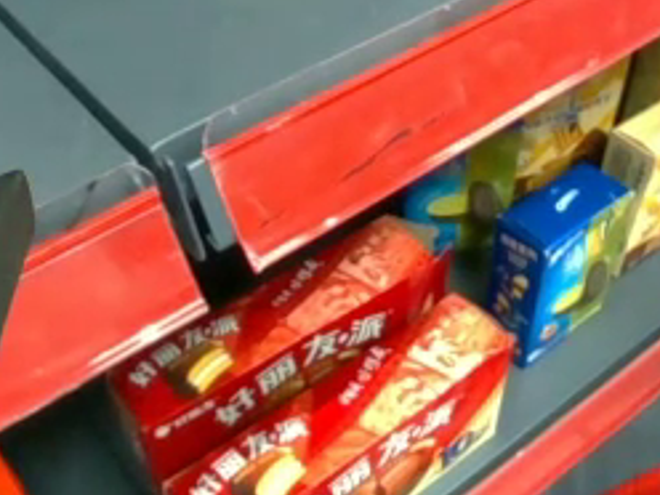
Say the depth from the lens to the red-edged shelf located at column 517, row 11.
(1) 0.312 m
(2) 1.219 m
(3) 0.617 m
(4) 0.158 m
1
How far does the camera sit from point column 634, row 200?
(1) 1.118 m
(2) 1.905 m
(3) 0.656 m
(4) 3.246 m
3
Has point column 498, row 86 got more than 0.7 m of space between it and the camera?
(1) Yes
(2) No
2
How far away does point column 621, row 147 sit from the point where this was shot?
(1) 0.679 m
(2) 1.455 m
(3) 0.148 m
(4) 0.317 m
1
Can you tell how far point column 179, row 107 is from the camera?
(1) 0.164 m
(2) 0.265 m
2
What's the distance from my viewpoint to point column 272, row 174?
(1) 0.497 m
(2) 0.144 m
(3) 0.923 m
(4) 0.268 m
4
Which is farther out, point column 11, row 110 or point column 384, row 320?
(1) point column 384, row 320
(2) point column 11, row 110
1
